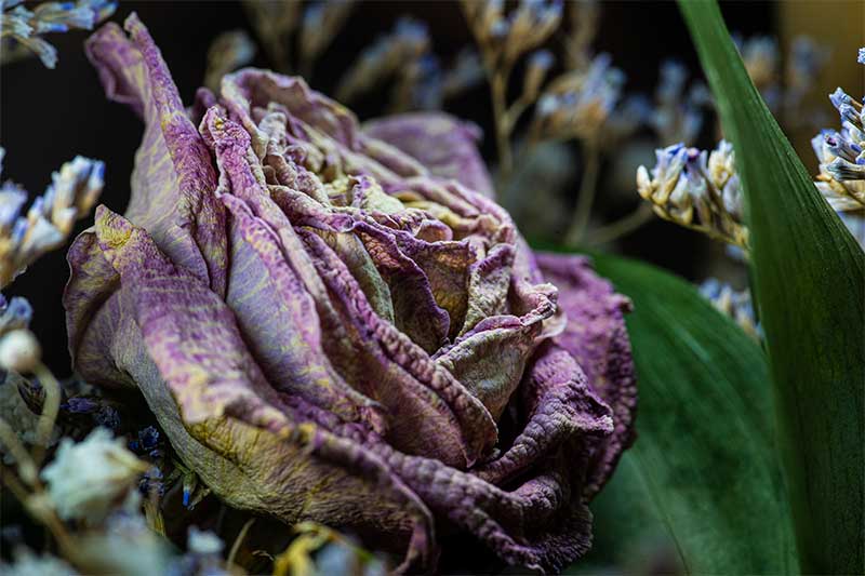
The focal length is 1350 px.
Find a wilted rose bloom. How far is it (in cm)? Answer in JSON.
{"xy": [350, 319], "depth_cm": 11.4}
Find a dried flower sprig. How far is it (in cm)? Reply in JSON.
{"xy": [696, 191], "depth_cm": 14.4}
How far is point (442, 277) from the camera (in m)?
0.126
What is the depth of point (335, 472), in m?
0.110
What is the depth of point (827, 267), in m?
0.125
